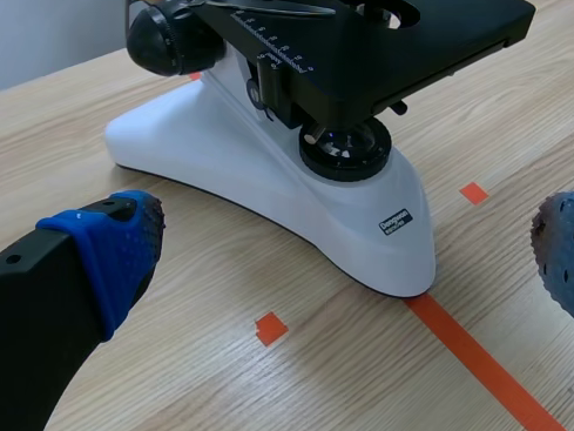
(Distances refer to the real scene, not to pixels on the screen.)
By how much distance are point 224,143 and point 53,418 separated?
0.22 m

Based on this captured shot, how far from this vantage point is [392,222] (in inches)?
12.26

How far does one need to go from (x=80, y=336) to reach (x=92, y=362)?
25.4cm

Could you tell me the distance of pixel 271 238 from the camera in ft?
1.23

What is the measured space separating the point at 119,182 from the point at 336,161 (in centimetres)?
21.4

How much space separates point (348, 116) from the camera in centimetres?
20.8

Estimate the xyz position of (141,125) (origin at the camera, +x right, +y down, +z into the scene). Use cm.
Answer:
(-12.1, -7.6, 39.2)

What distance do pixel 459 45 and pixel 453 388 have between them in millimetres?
213

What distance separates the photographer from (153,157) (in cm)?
38.7

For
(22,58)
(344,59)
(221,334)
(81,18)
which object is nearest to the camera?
(344,59)

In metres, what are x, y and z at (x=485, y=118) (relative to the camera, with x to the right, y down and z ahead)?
(0.204, -0.100, 0.463)

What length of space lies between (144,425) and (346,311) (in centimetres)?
15.2

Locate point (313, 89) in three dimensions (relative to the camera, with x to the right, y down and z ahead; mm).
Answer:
(12, -57, 209)

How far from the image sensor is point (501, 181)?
40.9cm

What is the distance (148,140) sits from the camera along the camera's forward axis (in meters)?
0.39

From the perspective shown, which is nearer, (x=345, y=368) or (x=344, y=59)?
(x=344, y=59)

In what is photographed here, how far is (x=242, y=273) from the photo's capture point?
0.36m

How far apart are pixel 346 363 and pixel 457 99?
1.036 ft

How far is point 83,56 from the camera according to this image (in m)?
1.43

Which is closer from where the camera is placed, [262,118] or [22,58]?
[262,118]

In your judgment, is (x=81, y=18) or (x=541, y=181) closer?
(x=541, y=181)

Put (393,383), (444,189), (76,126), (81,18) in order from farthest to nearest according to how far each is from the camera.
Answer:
(81,18)
(76,126)
(444,189)
(393,383)

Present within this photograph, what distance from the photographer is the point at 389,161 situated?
324 mm
